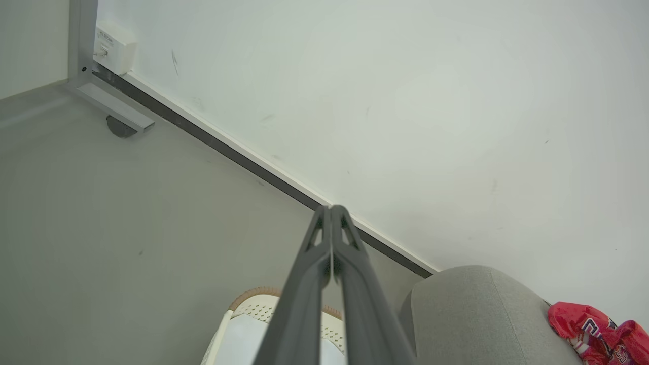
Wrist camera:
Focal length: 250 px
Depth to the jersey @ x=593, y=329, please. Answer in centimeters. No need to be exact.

46 centimeters

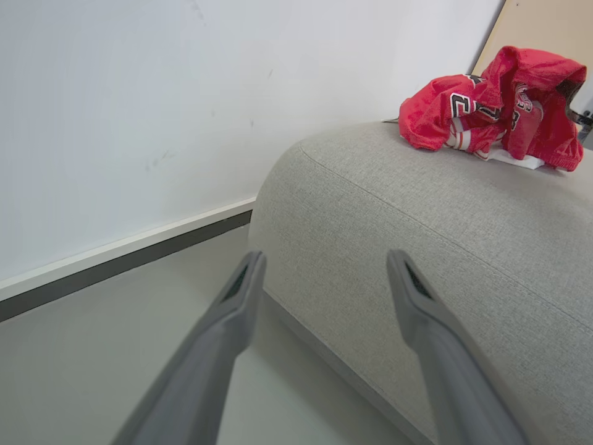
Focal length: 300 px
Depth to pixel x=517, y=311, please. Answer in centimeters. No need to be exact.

25 centimeters

